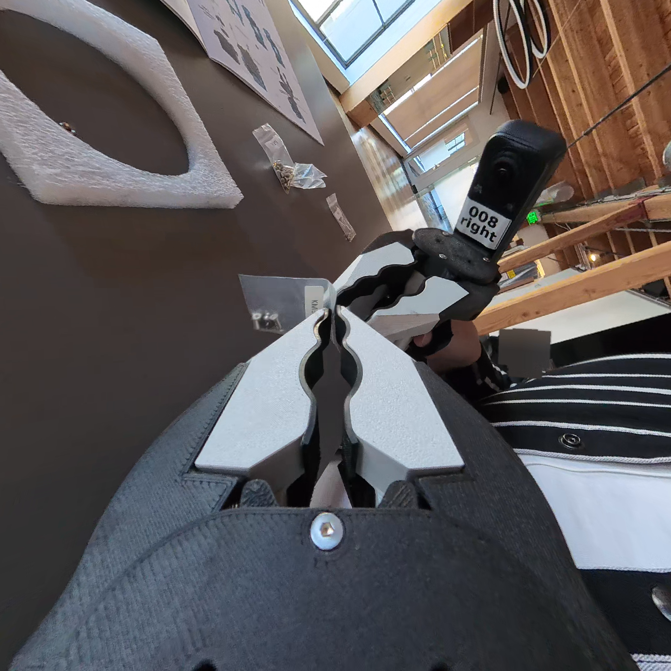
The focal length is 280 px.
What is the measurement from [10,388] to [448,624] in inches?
5.47

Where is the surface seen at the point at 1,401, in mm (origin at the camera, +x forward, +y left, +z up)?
(92, 109, -22)

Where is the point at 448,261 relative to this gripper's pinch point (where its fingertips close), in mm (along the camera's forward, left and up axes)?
(56, -84, 41)

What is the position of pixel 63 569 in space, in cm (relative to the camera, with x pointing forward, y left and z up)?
(9.1, 8.8, -7.5)

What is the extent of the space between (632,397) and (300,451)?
0.311 meters

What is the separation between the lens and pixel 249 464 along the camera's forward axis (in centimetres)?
6.5

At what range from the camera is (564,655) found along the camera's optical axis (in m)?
0.038

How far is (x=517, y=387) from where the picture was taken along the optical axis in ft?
1.029

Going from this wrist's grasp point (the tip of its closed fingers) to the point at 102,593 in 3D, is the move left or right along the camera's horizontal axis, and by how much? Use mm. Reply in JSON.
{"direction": "left", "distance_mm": 38}

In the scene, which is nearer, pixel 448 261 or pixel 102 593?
pixel 102 593

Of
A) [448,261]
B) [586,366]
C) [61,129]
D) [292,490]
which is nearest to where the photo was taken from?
[61,129]

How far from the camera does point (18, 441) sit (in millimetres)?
92

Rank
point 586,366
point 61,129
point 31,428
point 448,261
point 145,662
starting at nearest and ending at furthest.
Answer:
point 145,662
point 31,428
point 61,129
point 448,261
point 586,366

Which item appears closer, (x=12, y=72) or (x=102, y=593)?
(x=102, y=593)

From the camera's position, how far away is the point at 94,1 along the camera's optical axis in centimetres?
17.5

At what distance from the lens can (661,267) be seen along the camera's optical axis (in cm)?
178.6

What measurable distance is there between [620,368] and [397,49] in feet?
21.713

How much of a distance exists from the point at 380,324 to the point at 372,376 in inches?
2.91

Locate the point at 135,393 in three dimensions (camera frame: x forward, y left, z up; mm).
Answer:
(124, 88, -25)

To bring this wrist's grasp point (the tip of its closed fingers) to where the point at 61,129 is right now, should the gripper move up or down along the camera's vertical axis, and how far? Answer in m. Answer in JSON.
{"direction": "up", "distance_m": 0.077}

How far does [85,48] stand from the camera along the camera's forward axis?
6.30 inches

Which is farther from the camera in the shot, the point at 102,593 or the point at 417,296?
the point at 417,296

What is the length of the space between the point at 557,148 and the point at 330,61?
19.514 feet

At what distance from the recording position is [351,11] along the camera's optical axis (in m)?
4.202

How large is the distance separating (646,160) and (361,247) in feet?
19.714

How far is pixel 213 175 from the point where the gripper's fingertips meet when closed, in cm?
13.1

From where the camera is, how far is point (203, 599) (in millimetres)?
43
